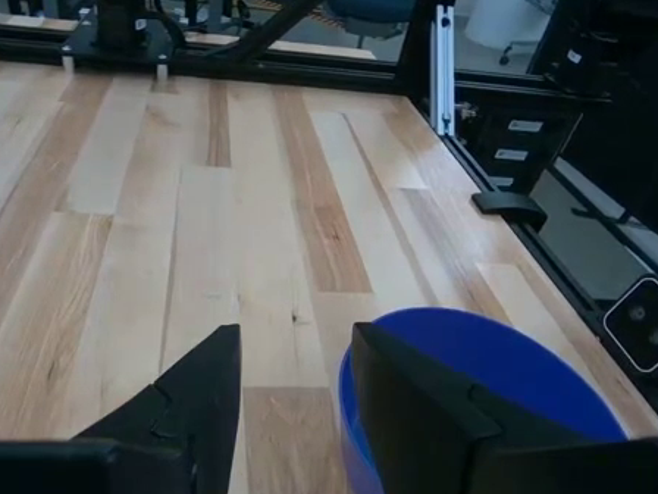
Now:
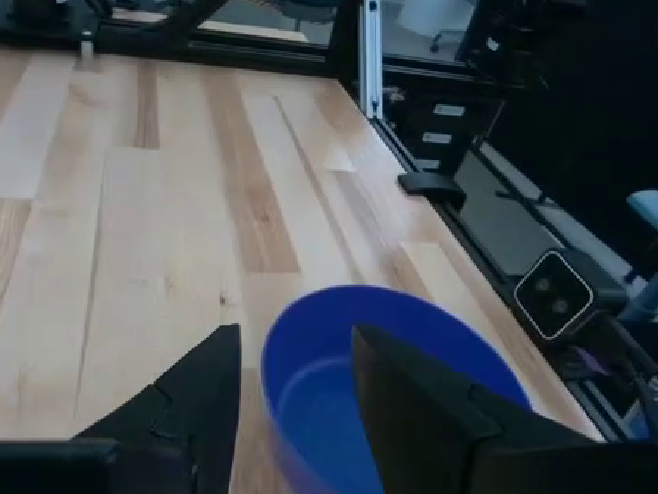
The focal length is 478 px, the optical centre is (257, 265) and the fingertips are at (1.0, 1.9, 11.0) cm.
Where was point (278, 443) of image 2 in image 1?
[351, 464]
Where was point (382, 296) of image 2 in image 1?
[459, 319]
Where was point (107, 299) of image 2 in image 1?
[183, 312]
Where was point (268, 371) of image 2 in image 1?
[344, 392]
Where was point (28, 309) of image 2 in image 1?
[110, 319]
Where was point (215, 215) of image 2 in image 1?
[285, 232]
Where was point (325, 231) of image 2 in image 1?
[396, 251]
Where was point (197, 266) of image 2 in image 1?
[269, 283]
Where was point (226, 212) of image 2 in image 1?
[296, 230]
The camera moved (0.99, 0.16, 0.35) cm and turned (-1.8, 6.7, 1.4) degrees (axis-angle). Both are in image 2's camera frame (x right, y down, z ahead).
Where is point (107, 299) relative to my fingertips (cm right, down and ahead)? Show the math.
Same point in image 1: (183, 312)
Lens distortion: small
Corrected for the turn = (183, 312) rotated by (1.8, -6.7, -1.4) degrees = (126, 300)
Parallax in x = 126 - 107 = 19 px
Pixels from centre = 126 - 257 = -131 px
Depth = (focal length * move right - pixels from centre * move ahead) / parallax = (478 * 0.99 - (-131) * 0.35) / 19 = (473.22 - (-45.85)) / 19 = 519.07 / 19 = 27.3 cm
Right of the camera = (x - centre x) * depth / focal length = (107 - 257) * 27.3 / 478 = -8.6 cm
Down from the camera = (y - centre y) * depth / focal length = (299 - 265) * 27.3 / 478 = 1.9 cm
Offset = (right, down, depth) - fingertips = (-8.6, 1.9, 27.3) - (1.0, 1.9, 11.0) = (-9.6, 0.0, 16.3) cm
Between the fingers? no
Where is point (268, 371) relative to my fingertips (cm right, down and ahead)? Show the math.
Same point in image 1: (344, 392)
Lens distortion: small
Corrected for the turn = (344, 392) rotated by (1.8, -6.7, -1.4) degrees = (290, 373)
Parallax in x = 290 - 268 = 22 px
Pixels from centre = 290 - 257 = 33 px
Depth = (focal length * move right - pixels from centre * move ahead) / parallax = (478 * 0.99 - 33 * 0.35) / 22 = (473.22 - 11.55) / 22 = 461.67 / 22 = 21.0 cm
Right of the camera = (x - centre x) * depth / focal length = (268 - 257) * 21.0 / 478 = 0.5 cm
Down from the camera = (y - centre y) * depth / focal length = (371 - 265) * 21.0 / 478 = 4.7 cm
Offset = (right, down, depth) - fingertips = (0.5, 4.7, 21.0) - (1.0, 1.9, 11.0) = (-0.5, 2.8, 10.0) cm
Between the fingers? no
